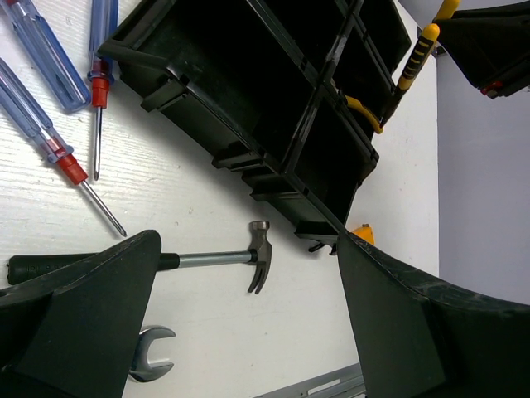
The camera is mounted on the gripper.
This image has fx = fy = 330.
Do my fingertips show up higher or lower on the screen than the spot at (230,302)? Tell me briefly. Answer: The fingertips are higher in the image.
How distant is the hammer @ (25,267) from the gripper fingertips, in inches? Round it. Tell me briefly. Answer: The straight-line distance between the gripper tips and the hammer @ (25,267) is 7 in.
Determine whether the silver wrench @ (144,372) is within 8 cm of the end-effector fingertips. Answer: No.
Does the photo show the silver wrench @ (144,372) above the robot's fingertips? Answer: No.
